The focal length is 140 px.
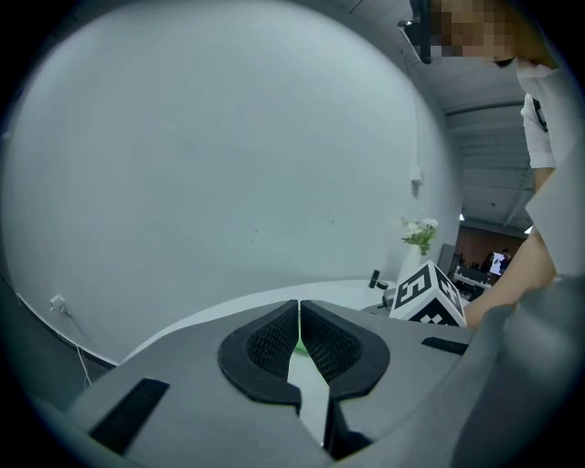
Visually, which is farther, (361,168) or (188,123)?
(361,168)

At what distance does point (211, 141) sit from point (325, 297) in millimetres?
526

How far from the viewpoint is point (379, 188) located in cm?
51.0

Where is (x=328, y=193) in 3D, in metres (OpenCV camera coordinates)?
(0.105, -0.131, 0.429)

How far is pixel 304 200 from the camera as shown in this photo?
40.5 centimetres

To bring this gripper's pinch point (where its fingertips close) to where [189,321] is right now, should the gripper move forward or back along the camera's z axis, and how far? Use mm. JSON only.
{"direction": "forward", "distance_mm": 74}

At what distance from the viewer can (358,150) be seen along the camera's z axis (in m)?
0.440

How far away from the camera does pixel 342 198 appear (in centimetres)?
45.2

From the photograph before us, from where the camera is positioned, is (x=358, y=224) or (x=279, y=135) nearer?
(x=279, y=135)

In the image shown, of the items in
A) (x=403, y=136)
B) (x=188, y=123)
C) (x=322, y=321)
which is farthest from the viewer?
(x=403, y=136)

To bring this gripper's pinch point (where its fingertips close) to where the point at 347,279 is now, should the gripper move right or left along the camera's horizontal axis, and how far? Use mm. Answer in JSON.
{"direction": "right", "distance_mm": 203}

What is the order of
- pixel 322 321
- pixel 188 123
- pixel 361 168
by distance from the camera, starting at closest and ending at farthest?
1. pixel 322 321
2. pixel 188 123
3. pixel 361 168

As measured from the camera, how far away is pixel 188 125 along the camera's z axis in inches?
9.79

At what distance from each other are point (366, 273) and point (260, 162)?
0.598 meters

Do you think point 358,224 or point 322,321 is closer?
point 322,321

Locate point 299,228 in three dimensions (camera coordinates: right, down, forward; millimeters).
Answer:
(10, -17, 414)

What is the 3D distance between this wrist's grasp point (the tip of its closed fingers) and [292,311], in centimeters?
1.9

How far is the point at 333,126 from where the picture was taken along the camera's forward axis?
38.8 cm

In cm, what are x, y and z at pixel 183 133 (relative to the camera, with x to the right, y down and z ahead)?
(-28.9, -25.7, 24.9)

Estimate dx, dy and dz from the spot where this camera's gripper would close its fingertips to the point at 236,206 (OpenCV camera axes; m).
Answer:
(-0.163, -0.126, 0.229)

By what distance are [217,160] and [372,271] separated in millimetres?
720

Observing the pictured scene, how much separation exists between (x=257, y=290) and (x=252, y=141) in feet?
1.400

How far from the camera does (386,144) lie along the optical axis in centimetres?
48.7

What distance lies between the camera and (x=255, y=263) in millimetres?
382

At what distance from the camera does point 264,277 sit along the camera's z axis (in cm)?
39.8

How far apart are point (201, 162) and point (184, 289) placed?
35.0cm

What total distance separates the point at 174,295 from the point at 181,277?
7.1 centimetres
